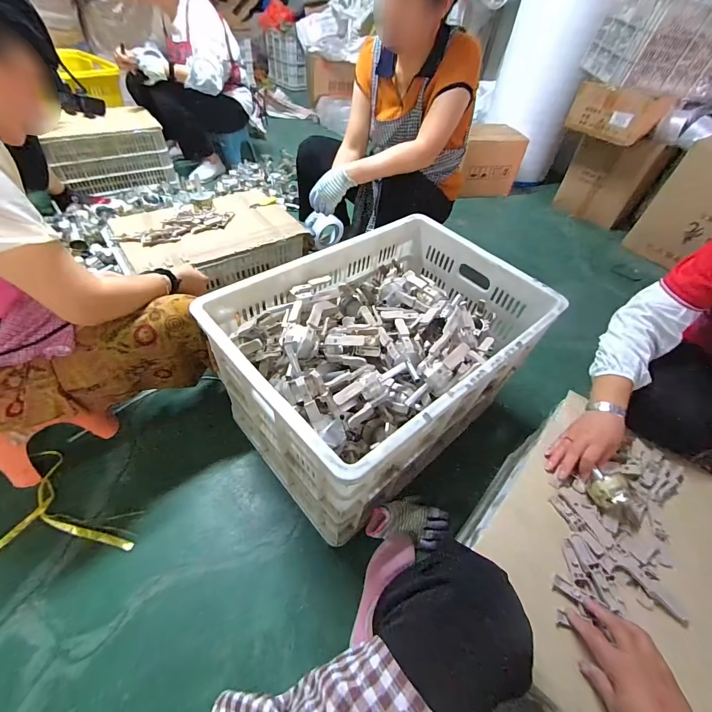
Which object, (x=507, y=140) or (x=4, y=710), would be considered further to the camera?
(x=507, y=140)

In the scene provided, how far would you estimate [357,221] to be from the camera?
142.9cm

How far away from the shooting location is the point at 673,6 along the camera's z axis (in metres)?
1.321

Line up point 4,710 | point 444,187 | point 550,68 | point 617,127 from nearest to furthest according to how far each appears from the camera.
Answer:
1. point 4,710
2. point 444,187
3. point 617,127
4. point 550,68

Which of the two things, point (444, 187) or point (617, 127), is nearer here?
point (444, 187)

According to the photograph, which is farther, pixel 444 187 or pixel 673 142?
pixel 673 142

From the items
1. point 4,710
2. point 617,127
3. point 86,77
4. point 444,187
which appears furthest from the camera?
point 86,77

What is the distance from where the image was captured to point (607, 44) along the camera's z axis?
1.578m

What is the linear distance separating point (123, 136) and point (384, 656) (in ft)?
6.898

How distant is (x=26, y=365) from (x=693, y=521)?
1219 millimetres

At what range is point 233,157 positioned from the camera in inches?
80.95

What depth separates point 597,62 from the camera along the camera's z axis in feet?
5.359

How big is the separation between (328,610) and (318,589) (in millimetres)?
42

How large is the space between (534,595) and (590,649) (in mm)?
77

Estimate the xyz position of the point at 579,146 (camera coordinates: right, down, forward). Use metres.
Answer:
(1.249, -1.171, 1.948)

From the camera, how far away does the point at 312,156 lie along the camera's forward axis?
4.338 ft

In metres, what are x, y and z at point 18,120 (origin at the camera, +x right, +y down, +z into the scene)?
(-0.558, -0.390, 0.578)

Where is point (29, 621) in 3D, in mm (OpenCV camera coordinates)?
(-611, 496, 653)

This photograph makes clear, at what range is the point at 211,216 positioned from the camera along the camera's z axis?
1098 mm

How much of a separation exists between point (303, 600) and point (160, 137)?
6.702ft

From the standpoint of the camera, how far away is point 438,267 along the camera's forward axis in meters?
1.019

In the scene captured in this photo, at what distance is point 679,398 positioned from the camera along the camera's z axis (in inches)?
33.80

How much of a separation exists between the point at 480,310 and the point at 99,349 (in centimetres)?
89.0
